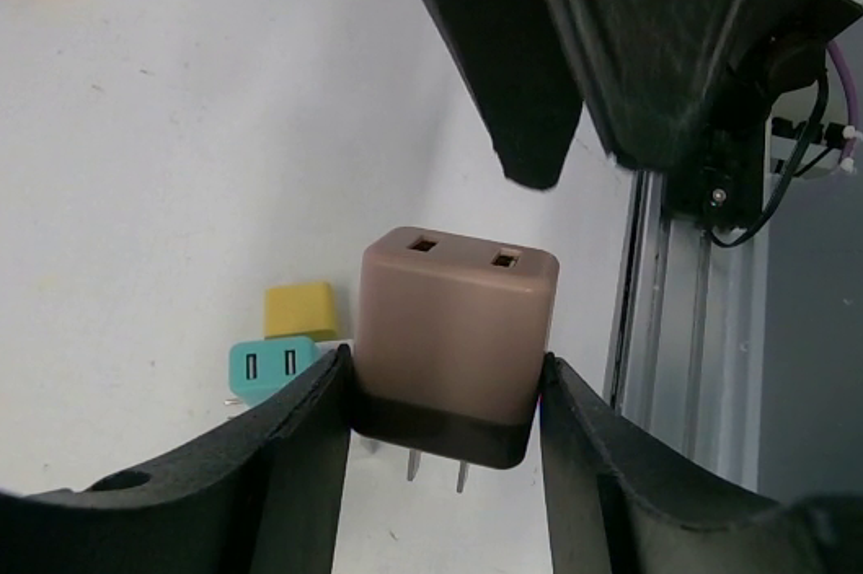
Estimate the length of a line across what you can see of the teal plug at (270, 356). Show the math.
Actual span ≈ 3.8 cm
Edge pixels: (231, 387), (298, 336)
Apparent span = √((298 - 231)² + (387 - 336)²) = 84 px
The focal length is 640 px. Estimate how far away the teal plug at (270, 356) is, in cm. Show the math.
Distance = focal length · actual span / apparent span = 640 · 3.8 / 84 = 29.0 cm
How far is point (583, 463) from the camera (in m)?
0.094
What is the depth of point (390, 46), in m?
0.493
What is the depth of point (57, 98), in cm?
46.2
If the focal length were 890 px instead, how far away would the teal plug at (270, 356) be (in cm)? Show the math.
Distance = focal length · actual span / apparent span = 890 · 3.8 / 84 = 40.3 cm
